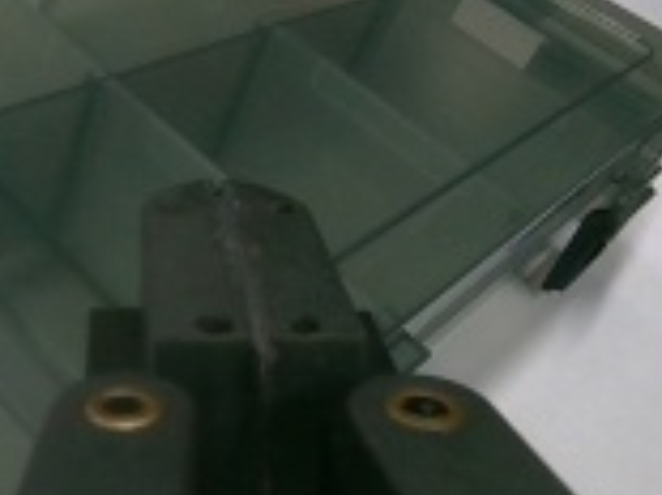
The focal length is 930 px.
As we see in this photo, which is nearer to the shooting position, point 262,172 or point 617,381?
point 262,172

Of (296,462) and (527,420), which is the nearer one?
(296,462)

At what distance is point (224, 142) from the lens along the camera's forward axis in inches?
6.76

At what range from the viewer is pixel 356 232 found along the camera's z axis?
0.494 feet

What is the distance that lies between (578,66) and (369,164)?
0.090 meters

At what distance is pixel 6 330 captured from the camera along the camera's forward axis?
0.296ft

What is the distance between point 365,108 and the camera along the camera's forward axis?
0.181m

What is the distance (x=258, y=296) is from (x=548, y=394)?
135mm

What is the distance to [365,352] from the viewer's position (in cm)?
8.3

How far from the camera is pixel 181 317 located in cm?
8.2

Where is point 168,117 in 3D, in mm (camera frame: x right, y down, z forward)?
(-29, -23, 163)

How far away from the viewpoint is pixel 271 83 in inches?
7.42

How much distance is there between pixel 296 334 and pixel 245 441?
1.0 centimetres

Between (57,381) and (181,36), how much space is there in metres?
0.112

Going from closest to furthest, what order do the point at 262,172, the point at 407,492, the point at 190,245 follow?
1. the point at 407,492
2. the point at 190,245
3. the point at 262,172

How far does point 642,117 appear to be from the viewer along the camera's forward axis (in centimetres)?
22.7

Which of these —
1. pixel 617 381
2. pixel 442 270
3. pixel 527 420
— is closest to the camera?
pixel 442 270

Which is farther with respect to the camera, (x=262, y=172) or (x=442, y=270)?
(x=262, y=172)

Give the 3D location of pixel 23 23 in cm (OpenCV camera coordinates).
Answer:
(-5.5, -4.0, 15.8)

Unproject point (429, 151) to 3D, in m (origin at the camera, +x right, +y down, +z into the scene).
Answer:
(0.017, -0.018, 0.180)

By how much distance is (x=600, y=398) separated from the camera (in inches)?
8.50

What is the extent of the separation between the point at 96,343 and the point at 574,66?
0.183 m

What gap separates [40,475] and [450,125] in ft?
0.480
